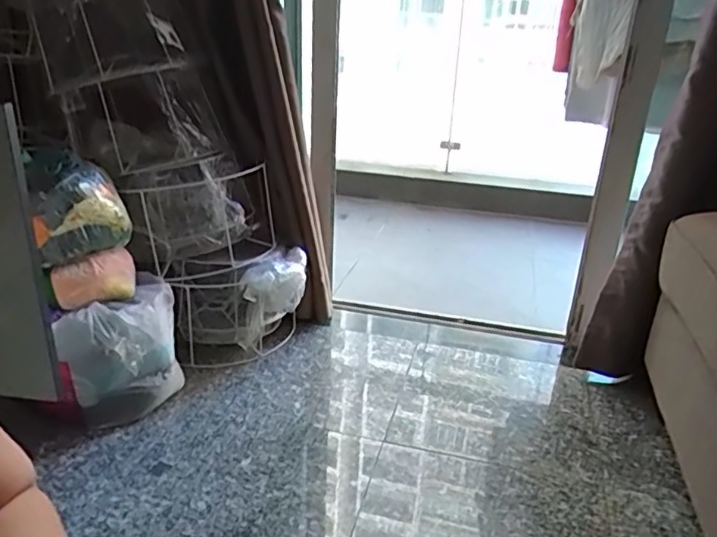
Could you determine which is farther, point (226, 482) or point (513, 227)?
point (513, 227)

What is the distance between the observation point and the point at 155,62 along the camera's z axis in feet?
3.726

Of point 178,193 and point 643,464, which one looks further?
point 178,193

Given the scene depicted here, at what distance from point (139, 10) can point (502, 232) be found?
1.290 meters

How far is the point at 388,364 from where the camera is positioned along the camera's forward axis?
4.372 feet

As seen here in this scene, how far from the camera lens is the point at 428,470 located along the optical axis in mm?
1020

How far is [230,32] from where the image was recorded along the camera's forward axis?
1188 millimetres

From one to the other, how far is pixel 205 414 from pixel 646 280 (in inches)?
36.11

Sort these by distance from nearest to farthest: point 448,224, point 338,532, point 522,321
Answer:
point 338,532
point 522,321
point 448,224

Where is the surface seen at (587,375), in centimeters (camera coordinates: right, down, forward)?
(52.0, 24.3, 131.3)

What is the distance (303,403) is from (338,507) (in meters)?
0.283

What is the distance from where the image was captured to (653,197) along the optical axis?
46.01 inches

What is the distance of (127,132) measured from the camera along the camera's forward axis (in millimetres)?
1201

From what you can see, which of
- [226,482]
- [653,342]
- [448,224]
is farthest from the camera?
[448,224]

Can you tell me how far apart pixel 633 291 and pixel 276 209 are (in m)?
0.792

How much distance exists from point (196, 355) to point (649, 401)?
97.6cm

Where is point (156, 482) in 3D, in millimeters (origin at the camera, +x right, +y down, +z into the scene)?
(-334, 354, 976)

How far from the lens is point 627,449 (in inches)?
42.91

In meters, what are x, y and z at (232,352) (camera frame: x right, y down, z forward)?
(-0.282, 0.189, 1.315)

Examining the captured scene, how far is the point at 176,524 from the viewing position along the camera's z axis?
2.961 ft

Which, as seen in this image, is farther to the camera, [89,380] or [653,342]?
[653,342]

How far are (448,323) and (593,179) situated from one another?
948mm

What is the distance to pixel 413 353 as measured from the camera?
4.440 ft
